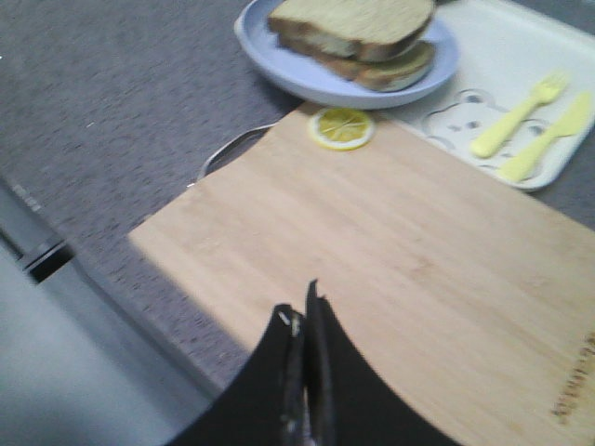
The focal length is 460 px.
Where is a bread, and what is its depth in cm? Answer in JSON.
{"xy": [360, 30], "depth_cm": 42.7}
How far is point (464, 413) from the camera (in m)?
0.275
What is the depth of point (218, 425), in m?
0.066
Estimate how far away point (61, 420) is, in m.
1.004
